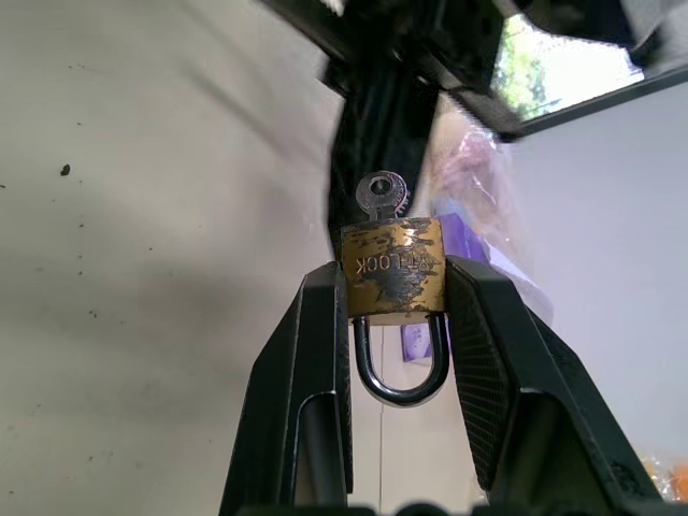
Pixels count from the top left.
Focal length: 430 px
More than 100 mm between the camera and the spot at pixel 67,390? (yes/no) Yes.
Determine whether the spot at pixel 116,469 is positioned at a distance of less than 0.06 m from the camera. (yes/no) No.
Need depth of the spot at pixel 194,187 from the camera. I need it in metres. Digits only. 0.196
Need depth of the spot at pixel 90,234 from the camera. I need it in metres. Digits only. 0.151
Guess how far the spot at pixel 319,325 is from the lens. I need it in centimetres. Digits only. 7.3
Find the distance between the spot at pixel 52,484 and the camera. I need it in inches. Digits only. 4.9
